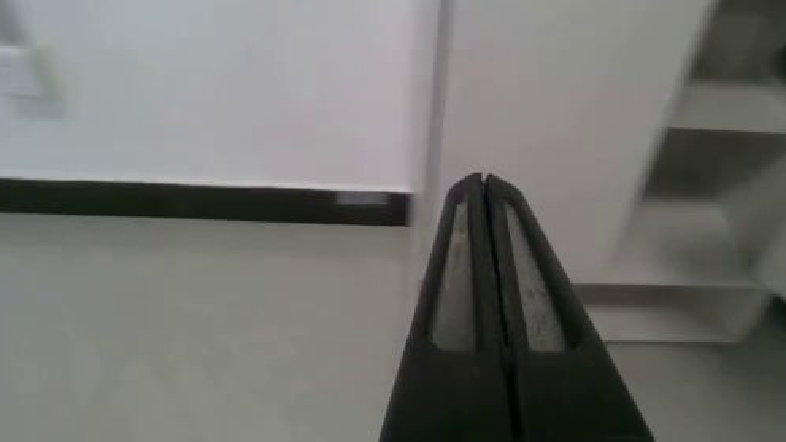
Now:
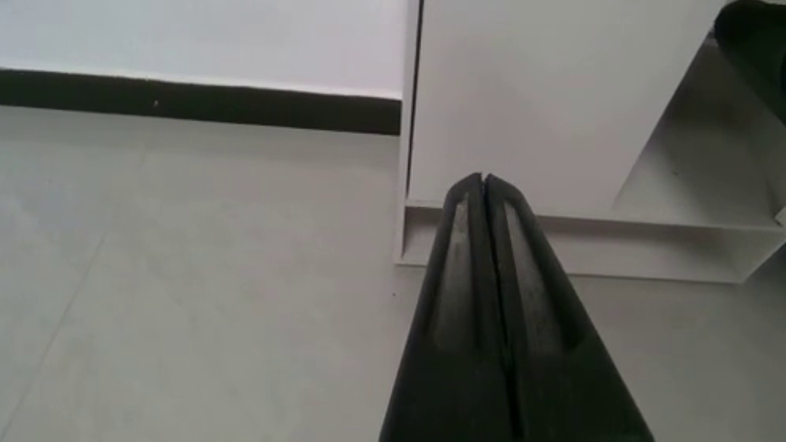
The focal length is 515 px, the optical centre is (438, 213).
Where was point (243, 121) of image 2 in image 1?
[267, 218]
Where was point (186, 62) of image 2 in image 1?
[219, 168]
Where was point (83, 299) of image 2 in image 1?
[123, 385]
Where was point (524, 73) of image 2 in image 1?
[524, 159]
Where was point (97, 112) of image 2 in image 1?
[134, 215]
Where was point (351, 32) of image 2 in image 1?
[366, 136]
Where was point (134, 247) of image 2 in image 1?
[170, 334]
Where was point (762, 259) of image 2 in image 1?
[747, 316]
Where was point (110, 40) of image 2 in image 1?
[154, 151]
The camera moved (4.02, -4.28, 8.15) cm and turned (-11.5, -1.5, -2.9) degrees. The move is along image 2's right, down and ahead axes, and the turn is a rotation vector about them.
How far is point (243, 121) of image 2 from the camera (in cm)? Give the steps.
Same point in image 1: (267, 218)
Lens distortion: small
With the camera's turn undone = (267, 218) rotated by (11.5, 1.5, 2.9) degrees = (281, 105)
Disparity in x = 281 - 243 = 38 px
Pixels from centre = 281 - 438 = -157 px
Depth = (focal length × move right - pixels from centre × move ahead) / disparity = (515 × 4.02 - (-157) × 8.15) / 38 = (2070.3 - (-1279.55)) / 38 = 3349.85 / 38 = 88.2 cm
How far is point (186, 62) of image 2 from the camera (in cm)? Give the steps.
Same point in image 1: (219, 168)
Lens distortion: small
With the camera's turn undone = (219, 168) rotated by (11.5, 1.5, 2.9) degrees = (232, 50)
Disparity in x = 232 - 186 = 46 px
Pixels from centre = 232 - 438 = -206 px
Depth = (focal length × move right - pixels from centre × move ahead) / disparity = (515 × 4.02 - (-206) × 8.15) / 46 = (2070.3 - (-1678.9)) / 46 = 3749.2 / 46 = 81.5 cm
